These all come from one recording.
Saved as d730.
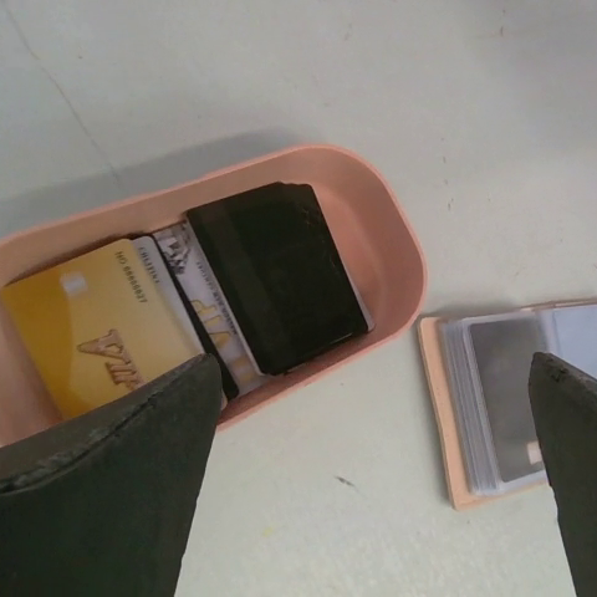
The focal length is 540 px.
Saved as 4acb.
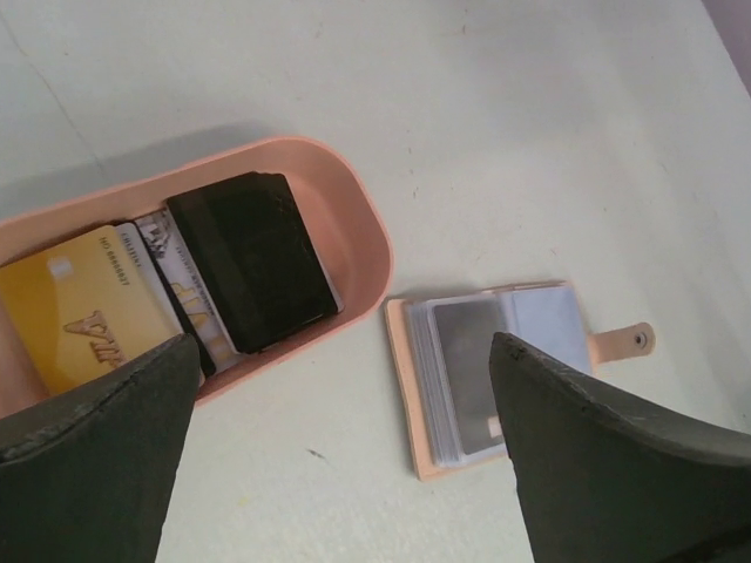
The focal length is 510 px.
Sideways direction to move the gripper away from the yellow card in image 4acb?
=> Right
